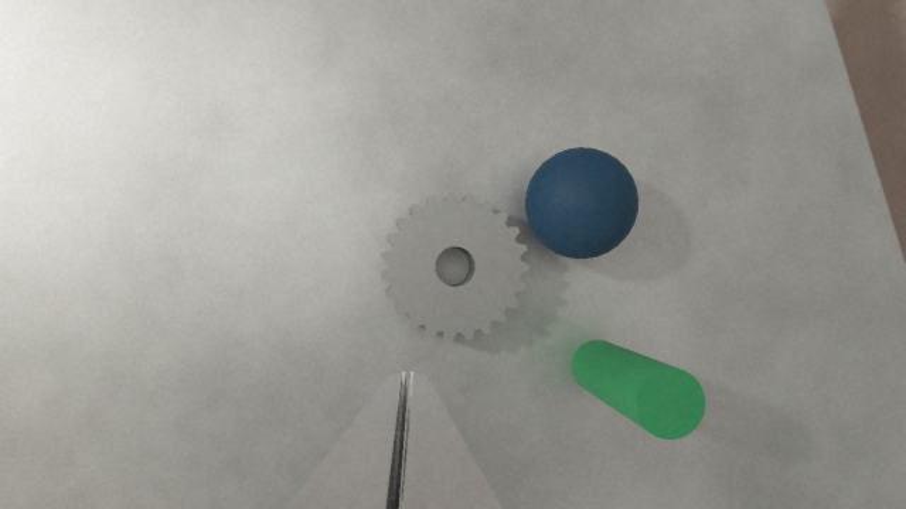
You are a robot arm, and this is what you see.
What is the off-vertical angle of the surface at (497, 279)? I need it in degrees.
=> 90 degrees
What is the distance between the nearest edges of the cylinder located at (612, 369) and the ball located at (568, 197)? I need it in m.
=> 0.033 m
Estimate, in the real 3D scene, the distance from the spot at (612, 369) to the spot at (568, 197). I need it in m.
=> 0.058 m
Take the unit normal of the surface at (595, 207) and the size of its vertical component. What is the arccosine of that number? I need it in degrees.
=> 8 degrees
